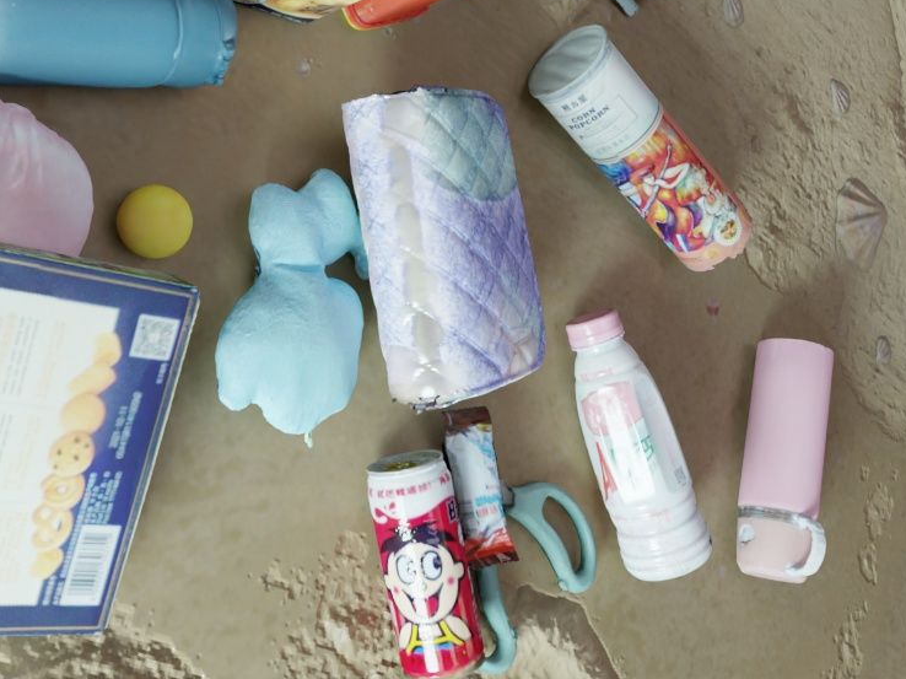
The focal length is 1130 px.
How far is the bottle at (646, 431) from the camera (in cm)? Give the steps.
Edge pixels: (588, 314), (677, 578)
Real span across the line of sight: about 20.7 cm
Span in pixels = sqrt((677 - 588)^2 + (578 - 314)^2) = 279 px
Depth = focal length * real span / span in pixels = 1130 * 20.7 / 279 = 83.8 cm
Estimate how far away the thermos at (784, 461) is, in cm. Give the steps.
Edge pixels: (789, 338), (779, 581)
Real span across the line of sight: about 20.5 cm
Span in pixels = sqrt((789 - 779)^2 + (581 - 338)^2) = 243 px
Depth = focal length * real span / span in pixels = 1130 * 20.5 / 243 = 95.3 cm
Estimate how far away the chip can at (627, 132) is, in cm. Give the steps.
Edge pixels: (552, 44), (723, 263)
Real span across the line of sight: about 21.6 cm
Span in pixels = sqrt((723 - 552)^2 + (263 - 44)^2) = 278 px
Depth = focal length * real span / span in pixels = 1130 * 21.6 / 278 = 87.8 cm
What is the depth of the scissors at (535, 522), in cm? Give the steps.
Edge pixels: (468, 427), (505, 672)
Real span across the line of sight: about 17.3 cm
Span in pixels = sqrt((505 - 468)^2 + (672 - 427)^2) = 248 px
Depth = focal length * real span / span in pixels = 1130 * 17.3 / 248 = 78.8 cm
